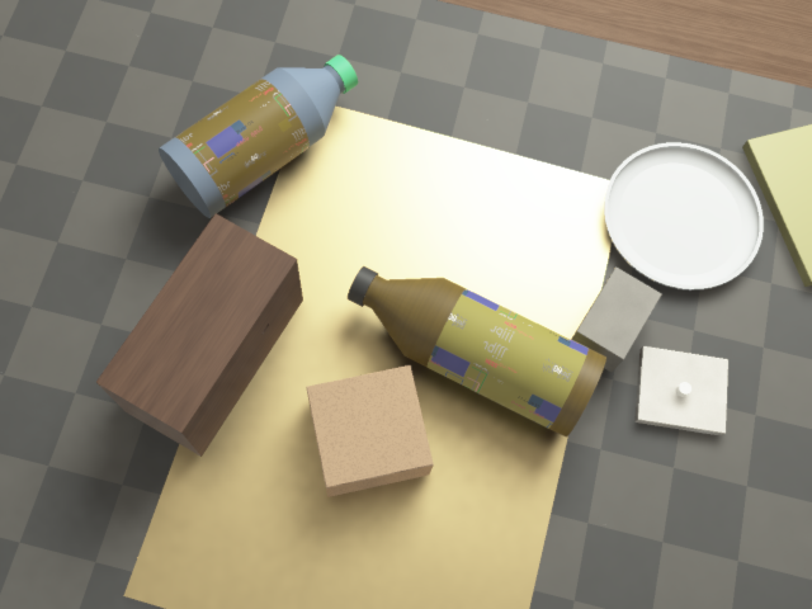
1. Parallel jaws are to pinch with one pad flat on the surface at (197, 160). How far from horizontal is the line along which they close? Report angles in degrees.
78°.
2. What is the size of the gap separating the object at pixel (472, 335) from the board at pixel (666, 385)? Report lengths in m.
0.040 m.
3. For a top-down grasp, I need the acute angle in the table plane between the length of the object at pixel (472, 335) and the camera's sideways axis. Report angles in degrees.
27°.
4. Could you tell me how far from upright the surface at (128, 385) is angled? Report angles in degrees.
90°.
